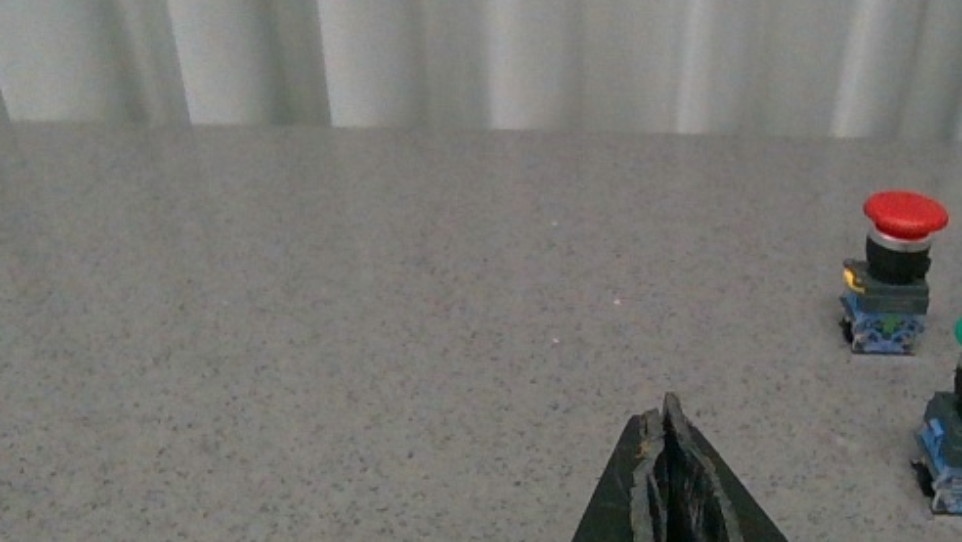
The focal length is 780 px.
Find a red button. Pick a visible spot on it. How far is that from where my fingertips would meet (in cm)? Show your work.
Where the fingertips would meet: at (642, 430), depth ~ 10.2 cm
Red button: at (908, 216), depth ~ 35.8 cm
Ahead = object depth - fingertip depth = 35.8 - 10.2 = 25.6 cm
Right of the fingertips ~ 14.5 cm
Down from the fingertips ~ -4.4 cm
Straight-line distance = sqrt(ahead**2 + right**2 + down**2) = sqrt(25.6**2 + 14.5**2 + (-4.4)**2) = 29.7 cm
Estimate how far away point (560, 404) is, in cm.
35.4
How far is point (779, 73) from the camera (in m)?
0.68
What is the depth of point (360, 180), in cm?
59.6
